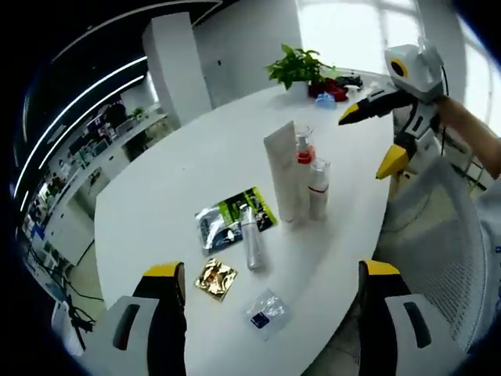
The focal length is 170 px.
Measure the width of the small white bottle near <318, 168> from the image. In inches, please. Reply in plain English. Best guess: 1.2 inches.
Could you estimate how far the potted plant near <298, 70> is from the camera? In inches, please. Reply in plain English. Depth: 28.5 inches.
